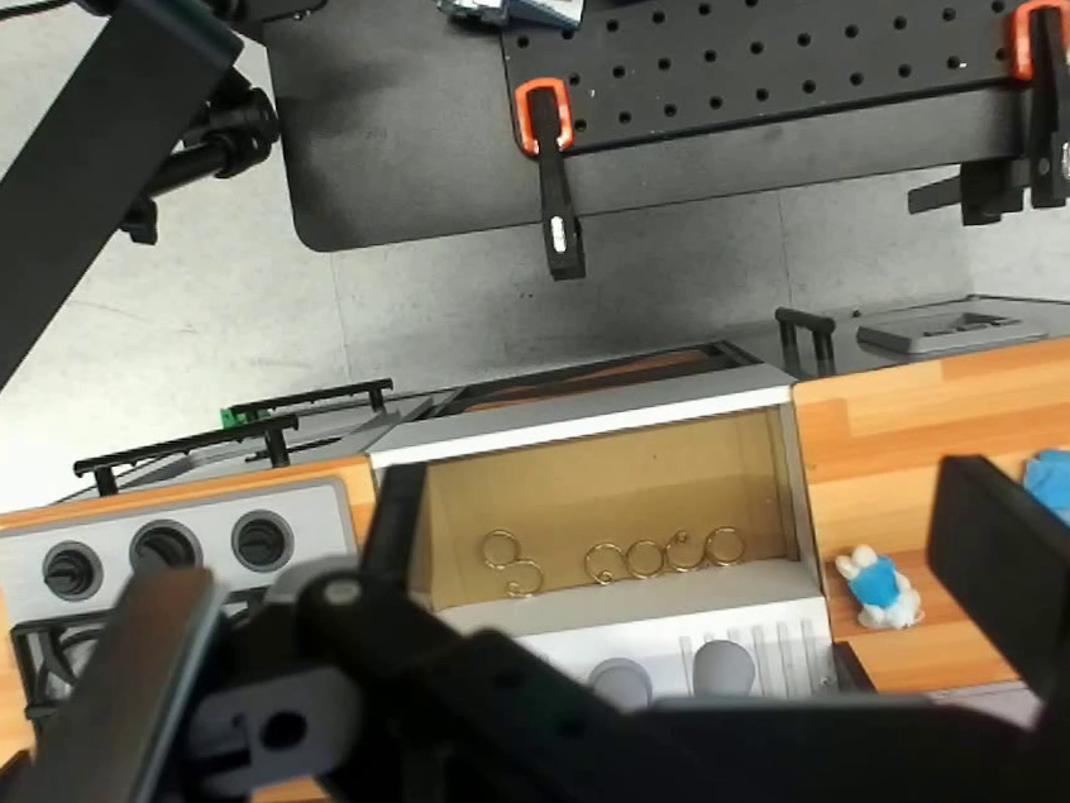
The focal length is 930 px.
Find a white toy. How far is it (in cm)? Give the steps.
Position in the image: (891, 603)
Edge pixels: (862, 545), (898, 627)
Apparent size = sqrt((898 - 862)**2 + (627 - 545)**2) = 90 px
Actual size ~ 6.5 cm
Distance from the camera = focal length * actual size / apparent size = 930 * 6.5 / 90 = 67.2 cm
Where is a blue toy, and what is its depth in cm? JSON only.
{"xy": [1054, 467], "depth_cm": 66.9}
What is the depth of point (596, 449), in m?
0.81
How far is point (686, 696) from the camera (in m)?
0.75
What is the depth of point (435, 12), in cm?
66.9
